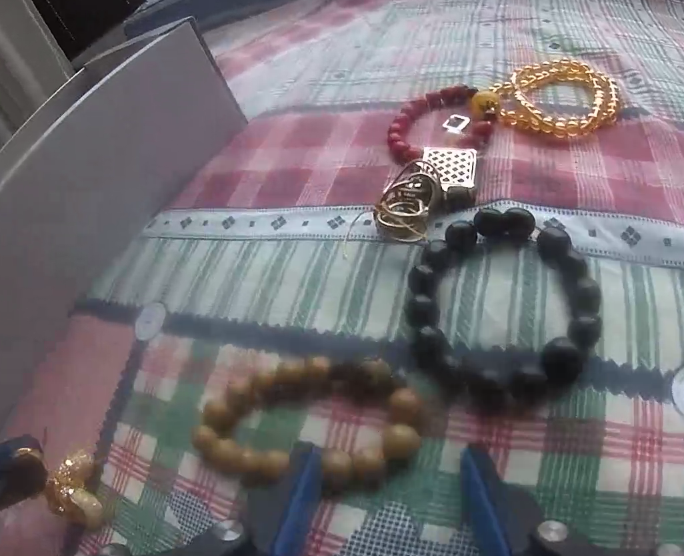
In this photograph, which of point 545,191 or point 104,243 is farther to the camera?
point 104,243

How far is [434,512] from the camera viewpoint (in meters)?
0.105

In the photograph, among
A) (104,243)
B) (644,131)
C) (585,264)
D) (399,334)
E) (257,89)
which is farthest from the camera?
(257,89)

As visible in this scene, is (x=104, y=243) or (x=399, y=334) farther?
(x=104, y=243)

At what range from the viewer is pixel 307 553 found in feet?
0.356

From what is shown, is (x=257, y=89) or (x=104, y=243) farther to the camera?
(x=257, y=89)

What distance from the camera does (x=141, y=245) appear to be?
0.791ft

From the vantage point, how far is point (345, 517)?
113 mm

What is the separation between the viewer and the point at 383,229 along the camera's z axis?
177 millimetres

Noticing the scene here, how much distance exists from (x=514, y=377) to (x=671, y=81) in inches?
10.10

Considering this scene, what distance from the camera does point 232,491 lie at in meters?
0.132

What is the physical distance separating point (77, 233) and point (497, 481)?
0.252 metres

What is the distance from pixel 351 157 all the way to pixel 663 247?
16.4 cm

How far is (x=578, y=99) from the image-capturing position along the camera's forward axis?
0.202 meters

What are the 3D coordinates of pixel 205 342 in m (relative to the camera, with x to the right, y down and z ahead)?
(-0.063, 0.027, 0.179)

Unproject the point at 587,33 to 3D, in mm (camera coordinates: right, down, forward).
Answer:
(191, -216, 253)

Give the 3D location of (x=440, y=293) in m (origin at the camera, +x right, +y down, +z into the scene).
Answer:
(0.036, 0.005, 0.150)

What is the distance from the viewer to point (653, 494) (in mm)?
81

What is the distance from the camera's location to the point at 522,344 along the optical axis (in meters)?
0.126

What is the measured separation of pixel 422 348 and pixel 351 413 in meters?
0.033

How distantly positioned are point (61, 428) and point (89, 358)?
44mm

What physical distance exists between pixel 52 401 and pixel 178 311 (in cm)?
10.8

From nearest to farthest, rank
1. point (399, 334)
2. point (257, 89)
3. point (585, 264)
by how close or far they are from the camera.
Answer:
point (585, 264) < point (399, 334) < point (257, 89)
